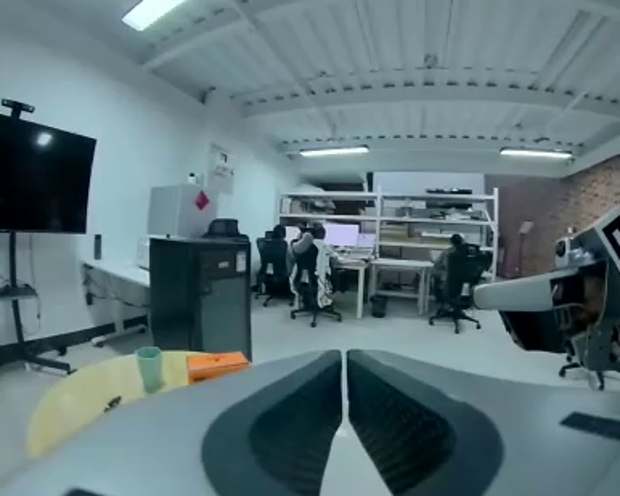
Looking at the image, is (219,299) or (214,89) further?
(214,89)

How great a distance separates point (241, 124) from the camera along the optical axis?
5.82 metres

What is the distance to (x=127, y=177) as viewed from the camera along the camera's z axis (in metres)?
3.51

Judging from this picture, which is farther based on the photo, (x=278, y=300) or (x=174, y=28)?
(x=278, y=300)

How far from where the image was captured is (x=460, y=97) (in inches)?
142.32

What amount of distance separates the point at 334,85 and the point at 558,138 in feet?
21.08

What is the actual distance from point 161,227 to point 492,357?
582.7 centimetres

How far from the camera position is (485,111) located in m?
4.22

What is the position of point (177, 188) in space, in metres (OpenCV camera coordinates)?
(-2.098, -0.890, 3.610)

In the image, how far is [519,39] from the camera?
194.7 cm

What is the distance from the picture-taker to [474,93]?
3480mm

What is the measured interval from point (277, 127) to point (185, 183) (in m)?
4.13

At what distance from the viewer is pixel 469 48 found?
2529 mm

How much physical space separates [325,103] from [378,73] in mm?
1364

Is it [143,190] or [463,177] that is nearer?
[143,190]

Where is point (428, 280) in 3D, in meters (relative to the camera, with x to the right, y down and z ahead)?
(2.893, 0.844, 5.568)

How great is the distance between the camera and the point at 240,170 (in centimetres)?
596.3

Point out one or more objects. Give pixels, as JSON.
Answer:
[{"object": "table", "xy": [93, 390]}]
